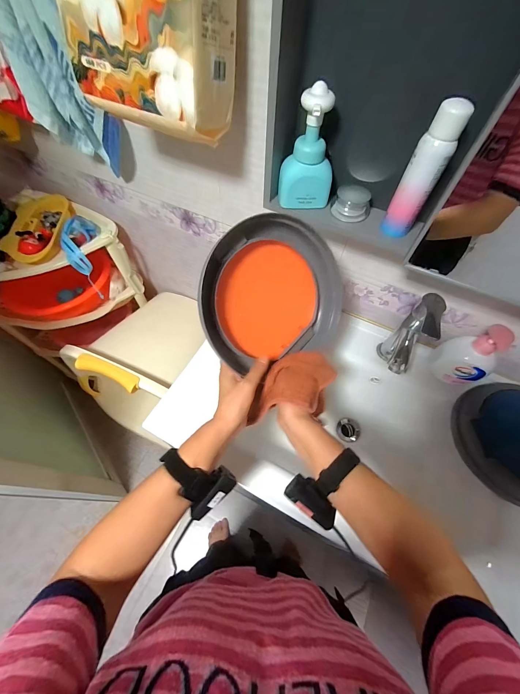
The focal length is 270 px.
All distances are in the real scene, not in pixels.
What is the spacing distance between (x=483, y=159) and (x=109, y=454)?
5.203 ft

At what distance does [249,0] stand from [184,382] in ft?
1.97

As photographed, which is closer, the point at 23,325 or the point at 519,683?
the point at 519,683

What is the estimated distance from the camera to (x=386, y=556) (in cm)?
29.1

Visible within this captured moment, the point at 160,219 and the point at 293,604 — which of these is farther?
the point at 160,219

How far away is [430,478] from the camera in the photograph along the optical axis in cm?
56.2

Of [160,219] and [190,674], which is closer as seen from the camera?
[190,674]

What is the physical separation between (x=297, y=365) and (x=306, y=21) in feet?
1.47

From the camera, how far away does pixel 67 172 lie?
763mm

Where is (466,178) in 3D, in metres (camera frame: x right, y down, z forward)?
(0.505, -0.411, 0.663)

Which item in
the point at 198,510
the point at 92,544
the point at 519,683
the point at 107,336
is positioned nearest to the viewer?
the point at 519,683

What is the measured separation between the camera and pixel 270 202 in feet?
1.53

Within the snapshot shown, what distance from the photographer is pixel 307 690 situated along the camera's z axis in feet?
0.64

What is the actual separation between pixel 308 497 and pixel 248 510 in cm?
94.1

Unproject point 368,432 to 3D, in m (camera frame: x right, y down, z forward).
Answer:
(0.272, 0.212, 0.678)

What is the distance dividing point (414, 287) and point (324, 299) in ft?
0.74

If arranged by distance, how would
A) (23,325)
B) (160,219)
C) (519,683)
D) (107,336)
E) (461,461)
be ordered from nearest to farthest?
(519,683) < (461,461) < (160,219) < (107,336) < (23,325)

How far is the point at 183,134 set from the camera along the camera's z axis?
383mm

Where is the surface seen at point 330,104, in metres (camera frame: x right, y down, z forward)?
(0.091, -0.315, 0.352)

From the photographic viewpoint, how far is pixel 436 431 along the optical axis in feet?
1.91

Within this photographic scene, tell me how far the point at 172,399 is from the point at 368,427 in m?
0.48

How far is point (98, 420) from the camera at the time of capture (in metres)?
1.19

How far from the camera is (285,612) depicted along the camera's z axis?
269 mm
